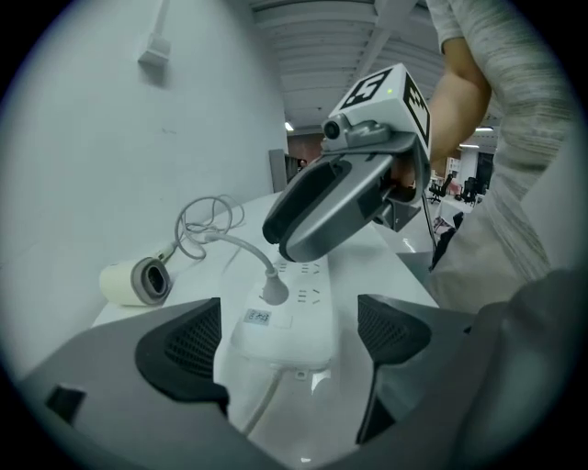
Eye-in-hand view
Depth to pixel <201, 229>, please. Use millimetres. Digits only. 377
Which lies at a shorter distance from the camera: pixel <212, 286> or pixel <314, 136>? pixel <212, 286>
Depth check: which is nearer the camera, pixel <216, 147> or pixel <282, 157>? pixel <216, 147>
